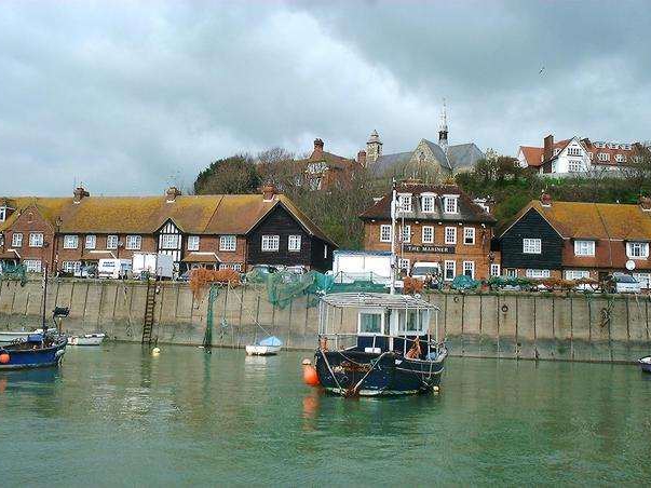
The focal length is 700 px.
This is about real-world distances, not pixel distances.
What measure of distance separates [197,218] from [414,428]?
43.7 meters

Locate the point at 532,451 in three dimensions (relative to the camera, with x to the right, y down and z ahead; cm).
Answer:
(592, 594, 2019)

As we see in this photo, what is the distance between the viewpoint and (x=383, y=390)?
27262 millimetres

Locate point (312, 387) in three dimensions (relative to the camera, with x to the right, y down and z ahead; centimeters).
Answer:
(-56, 618, 3040)

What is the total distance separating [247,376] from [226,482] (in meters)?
18.0

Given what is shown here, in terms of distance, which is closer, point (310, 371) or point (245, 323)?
point (310, 371)

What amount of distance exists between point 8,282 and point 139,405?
34841 millimetres

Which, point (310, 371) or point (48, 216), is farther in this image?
point (48, 216)

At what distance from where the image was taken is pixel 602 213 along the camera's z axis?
6009cm

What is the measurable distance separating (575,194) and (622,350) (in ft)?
123

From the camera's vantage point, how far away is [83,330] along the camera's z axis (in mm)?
52046

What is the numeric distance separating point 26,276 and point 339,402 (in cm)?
3713

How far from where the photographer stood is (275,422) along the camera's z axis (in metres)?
22.9

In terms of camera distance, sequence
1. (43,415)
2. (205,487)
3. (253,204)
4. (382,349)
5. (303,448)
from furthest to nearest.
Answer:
1. (253,204)
2. (382,349)
3. (43,415)
4. (303,448)
5. (205,487)

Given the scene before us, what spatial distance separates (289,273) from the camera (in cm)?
4963

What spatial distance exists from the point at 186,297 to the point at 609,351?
95.1ft

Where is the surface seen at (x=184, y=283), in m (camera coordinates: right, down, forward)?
(-10.24, 2.85, 50.85)

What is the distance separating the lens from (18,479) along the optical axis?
51.9 feet

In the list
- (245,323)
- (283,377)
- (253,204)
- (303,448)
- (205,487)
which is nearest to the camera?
(205,487)

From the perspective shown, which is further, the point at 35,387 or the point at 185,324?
the point at 185,324

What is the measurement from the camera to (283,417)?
78.0 ft

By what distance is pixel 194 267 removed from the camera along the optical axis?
60.8 meters

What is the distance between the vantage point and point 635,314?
46.1m
